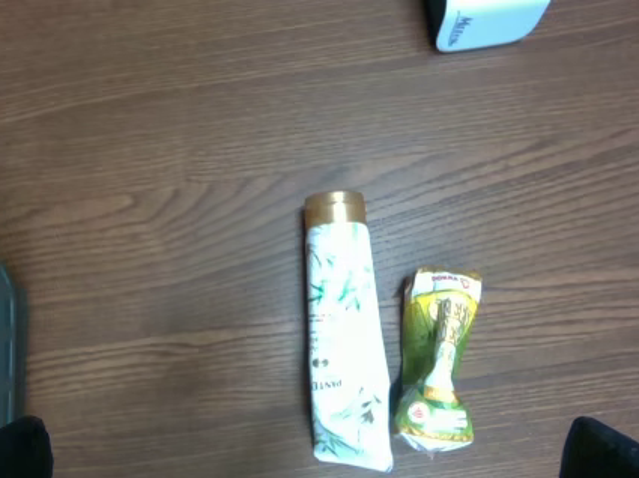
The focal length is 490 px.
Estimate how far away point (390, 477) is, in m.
0.39
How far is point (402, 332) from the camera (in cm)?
40.0
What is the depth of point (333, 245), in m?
0.37
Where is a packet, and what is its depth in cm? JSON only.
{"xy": [442, 293], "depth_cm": 36.6}
